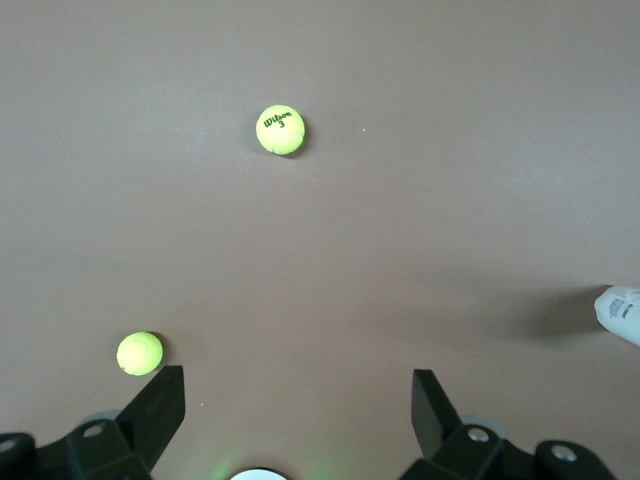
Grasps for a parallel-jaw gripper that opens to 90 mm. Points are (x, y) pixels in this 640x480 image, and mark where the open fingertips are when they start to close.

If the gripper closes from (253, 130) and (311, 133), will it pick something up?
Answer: Yes

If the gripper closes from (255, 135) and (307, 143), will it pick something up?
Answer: Yes

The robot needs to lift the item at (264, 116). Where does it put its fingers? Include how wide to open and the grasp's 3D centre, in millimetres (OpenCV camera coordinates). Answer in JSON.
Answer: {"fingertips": [[262, 154], [302, 108]], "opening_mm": 88, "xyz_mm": [-60, -164, 563]}

